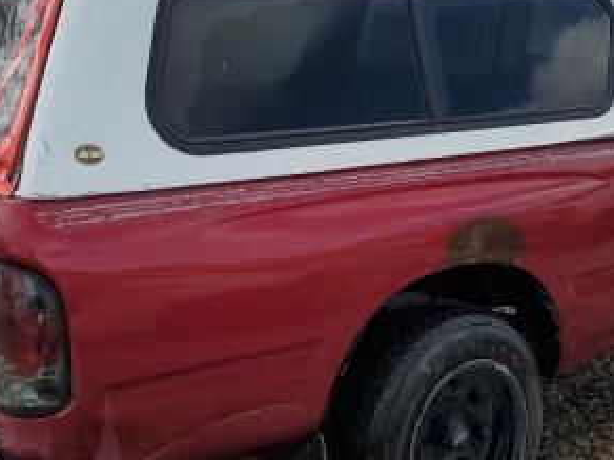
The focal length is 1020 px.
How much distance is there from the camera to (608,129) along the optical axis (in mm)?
3377

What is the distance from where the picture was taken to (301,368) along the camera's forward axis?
2.67 metres

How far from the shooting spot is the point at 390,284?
2804 millimetres

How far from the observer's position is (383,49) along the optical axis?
9.57 feet

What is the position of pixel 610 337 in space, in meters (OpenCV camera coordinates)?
(1.08, 0.38, 3.55)

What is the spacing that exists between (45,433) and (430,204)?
119 cm

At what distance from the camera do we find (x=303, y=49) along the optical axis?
108 inches

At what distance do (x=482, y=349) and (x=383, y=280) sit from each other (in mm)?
472

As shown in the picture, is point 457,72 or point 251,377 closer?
point 251,377

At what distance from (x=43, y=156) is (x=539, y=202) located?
5.05 ft

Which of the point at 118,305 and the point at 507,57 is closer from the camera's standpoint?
the point at 118,305

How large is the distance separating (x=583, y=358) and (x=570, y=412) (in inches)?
30.7

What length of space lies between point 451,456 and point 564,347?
59 centimetres

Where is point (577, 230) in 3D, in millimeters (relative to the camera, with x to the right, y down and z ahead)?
(872, 0, 3248)

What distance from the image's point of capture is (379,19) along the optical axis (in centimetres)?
292

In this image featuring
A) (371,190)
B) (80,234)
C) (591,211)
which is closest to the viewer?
(80,234)

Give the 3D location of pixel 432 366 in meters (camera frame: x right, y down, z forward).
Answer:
(0.36, 0.39, 2.93)

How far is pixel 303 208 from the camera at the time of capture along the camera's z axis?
104 inches

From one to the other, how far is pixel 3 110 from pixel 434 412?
4.89ft

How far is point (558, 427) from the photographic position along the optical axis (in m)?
4.08

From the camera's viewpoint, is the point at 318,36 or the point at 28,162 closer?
the point at 28,162

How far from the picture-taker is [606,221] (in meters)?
3.34

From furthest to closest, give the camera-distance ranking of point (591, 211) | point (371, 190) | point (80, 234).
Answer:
point (591, 211), point (371, 190), point (80, 234)
